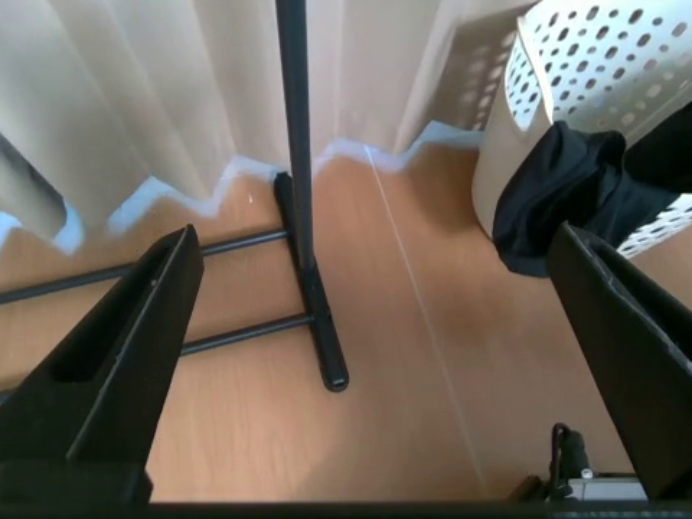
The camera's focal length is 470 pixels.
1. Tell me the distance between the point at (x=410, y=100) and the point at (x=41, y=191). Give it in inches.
23.9
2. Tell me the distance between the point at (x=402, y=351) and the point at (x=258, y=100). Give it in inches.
18.4
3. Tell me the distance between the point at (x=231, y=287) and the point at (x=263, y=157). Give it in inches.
9.7
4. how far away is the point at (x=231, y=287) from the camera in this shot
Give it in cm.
82.8
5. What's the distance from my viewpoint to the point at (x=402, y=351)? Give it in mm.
798
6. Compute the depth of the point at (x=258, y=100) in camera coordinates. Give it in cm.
73.4
